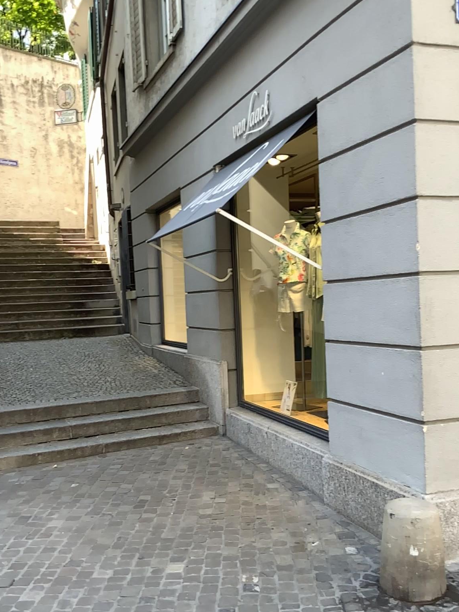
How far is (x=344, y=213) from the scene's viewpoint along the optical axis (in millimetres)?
4075

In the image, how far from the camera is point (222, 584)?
10.8 ft

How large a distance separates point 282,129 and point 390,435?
2.50 meters

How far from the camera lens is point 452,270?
352cm

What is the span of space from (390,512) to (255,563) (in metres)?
0.83

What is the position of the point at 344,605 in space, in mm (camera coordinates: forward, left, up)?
(3029, -555, -1438)

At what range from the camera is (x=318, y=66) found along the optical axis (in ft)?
14.1

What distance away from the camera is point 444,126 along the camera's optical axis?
3496 mm

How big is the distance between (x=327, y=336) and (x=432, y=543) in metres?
1.58

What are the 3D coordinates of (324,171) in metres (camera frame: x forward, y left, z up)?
(4.27, -0.63, 0.89)

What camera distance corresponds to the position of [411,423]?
139 inches

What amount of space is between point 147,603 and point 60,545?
3.14 feet

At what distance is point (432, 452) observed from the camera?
3.49 meters

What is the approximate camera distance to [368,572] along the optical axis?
132 inches

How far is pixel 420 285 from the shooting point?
3.44 meters

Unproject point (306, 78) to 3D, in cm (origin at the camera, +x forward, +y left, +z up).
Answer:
(449, -53, 158)
